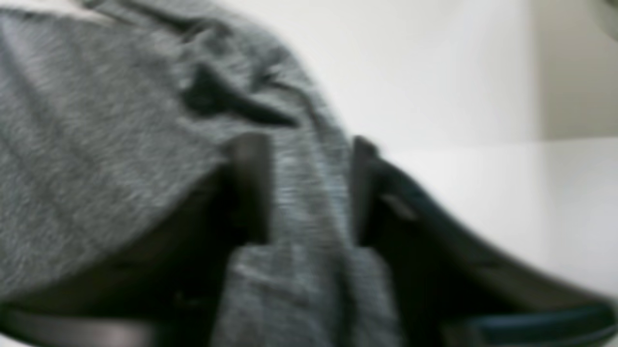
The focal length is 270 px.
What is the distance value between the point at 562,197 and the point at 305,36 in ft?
0.668

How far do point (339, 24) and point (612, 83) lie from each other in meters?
0.214

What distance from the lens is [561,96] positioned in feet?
0.625

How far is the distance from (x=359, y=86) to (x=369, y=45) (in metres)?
0.041

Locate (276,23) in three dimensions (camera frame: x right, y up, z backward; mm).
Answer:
(-25, 119, -208)

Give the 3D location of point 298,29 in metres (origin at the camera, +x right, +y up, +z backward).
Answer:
(-0.008, 0.114, -0.208)

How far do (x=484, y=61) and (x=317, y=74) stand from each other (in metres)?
0.130

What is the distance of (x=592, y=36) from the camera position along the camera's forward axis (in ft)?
0.698

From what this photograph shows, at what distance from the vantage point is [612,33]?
0.214m

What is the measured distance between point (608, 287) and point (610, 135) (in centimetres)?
10.8

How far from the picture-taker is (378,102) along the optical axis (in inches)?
7.28

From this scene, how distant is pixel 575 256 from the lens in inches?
5.68

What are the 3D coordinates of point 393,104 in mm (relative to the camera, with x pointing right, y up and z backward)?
(59, 48, -184)

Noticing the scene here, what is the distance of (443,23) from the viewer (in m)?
0.216

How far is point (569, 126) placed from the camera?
180 mm

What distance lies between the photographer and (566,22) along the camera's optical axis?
8.55 inches

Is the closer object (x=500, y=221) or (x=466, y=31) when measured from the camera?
(x=500, y=221)

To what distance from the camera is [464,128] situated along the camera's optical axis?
7.00 inches

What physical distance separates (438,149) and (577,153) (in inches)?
3.68

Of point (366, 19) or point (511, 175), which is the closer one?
point (511, 175)
